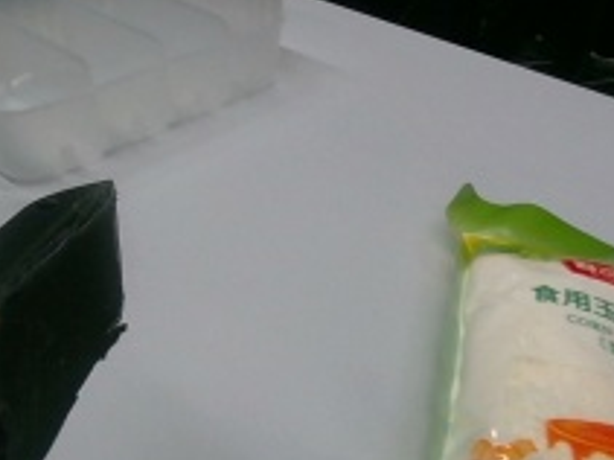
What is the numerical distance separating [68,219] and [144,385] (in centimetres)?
19.4

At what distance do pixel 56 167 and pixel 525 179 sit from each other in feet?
0.925

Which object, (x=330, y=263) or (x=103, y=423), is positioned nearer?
(x=103, y=423)

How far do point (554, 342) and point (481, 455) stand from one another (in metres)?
0.058

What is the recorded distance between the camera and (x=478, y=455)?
0.205 meters

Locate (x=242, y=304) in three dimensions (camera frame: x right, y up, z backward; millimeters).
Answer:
(-30, -34, -298)

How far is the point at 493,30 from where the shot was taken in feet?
6.506

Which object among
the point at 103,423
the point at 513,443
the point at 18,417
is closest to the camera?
the point at 18,417

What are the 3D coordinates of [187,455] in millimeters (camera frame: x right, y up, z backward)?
(-43, -82, -237)

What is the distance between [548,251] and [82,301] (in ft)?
0.846

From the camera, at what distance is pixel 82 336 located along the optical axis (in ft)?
0.267

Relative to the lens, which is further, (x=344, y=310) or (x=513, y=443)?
(x=344, y=310)

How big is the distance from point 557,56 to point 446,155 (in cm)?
179.0

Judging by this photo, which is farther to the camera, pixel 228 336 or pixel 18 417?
pixel 228 336

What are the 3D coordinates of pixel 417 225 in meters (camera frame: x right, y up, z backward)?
(0.061, 0.003, -0.350)

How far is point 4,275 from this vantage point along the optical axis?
0.068 meters

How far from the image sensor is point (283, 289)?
307 mm

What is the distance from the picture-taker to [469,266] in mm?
290

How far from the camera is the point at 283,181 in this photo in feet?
1.238

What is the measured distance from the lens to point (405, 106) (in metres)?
0.463

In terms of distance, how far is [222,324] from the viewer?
11.32 inches

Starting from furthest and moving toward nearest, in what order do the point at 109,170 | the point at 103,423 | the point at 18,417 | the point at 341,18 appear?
the point at 341,18 > the point at 109,170 > the point at 103,423 > the point at 18,417

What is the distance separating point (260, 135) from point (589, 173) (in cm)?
21.3
